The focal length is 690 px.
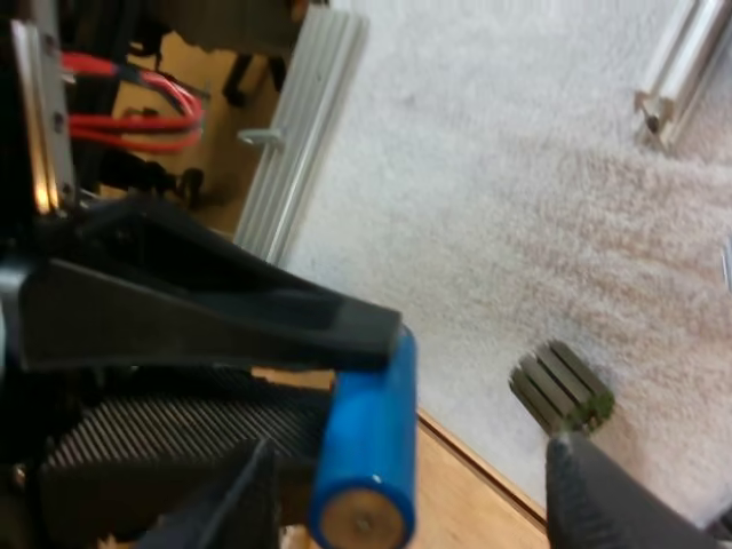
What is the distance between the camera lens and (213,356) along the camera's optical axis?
5.52 inches

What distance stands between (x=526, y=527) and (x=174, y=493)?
0.980 feet

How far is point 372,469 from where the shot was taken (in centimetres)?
11.5

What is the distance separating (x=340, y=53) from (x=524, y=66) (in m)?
0.205

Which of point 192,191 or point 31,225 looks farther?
point 192,191

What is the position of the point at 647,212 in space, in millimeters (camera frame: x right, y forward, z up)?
(147, 377, 40)

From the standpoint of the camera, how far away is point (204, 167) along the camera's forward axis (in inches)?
91.82

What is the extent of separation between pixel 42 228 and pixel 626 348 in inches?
12.18

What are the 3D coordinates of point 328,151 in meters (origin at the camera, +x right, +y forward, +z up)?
(-0.041, 0.619, 0.120)

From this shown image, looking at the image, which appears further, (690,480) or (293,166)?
(293,166)

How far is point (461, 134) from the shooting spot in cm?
49.5

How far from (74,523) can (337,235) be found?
0.448 metres

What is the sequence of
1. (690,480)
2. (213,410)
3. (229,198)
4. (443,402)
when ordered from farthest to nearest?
(229,198) → (443,402) → (690,480) → (213,410)

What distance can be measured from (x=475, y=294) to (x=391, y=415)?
1.105ft

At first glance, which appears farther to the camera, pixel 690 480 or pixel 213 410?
pixel 690 480

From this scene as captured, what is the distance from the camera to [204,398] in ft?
0.534

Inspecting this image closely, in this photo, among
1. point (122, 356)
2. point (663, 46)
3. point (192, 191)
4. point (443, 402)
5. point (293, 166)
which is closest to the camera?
point (122, 356)

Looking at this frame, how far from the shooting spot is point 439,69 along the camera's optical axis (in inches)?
20.64

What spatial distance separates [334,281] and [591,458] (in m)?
0.490

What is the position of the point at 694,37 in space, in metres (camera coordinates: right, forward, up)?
(0.159, 0.349, 0.124)

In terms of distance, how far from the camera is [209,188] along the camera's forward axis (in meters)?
2.277

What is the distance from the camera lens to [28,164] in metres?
0.146

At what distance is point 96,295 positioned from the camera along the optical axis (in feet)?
0.440
